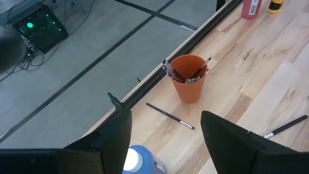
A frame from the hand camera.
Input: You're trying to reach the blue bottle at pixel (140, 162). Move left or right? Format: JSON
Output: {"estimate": "left"}
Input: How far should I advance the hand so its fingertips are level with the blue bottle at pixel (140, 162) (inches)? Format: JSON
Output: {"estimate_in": 2.6}
